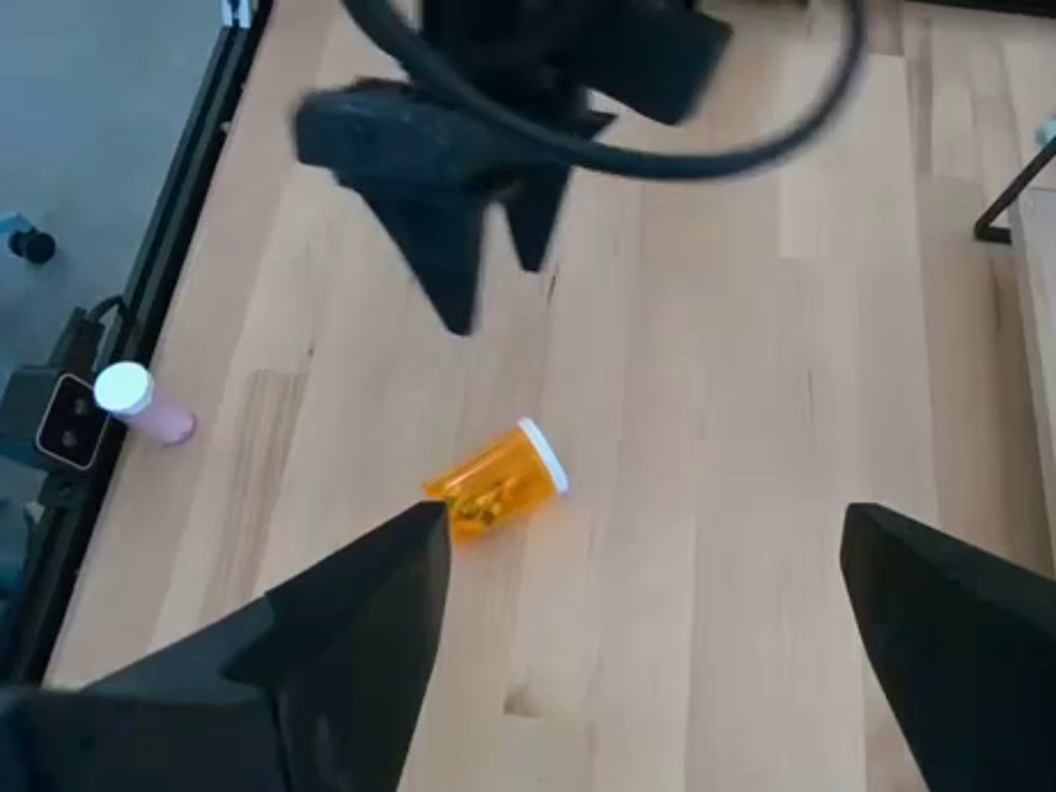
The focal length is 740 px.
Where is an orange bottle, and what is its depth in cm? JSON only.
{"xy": [510, 478], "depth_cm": 39.7}
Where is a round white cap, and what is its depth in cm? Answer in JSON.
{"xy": [122, 382], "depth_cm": 36.9}
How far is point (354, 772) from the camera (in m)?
0.074
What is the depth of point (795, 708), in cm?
38.5
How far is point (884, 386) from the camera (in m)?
0.454
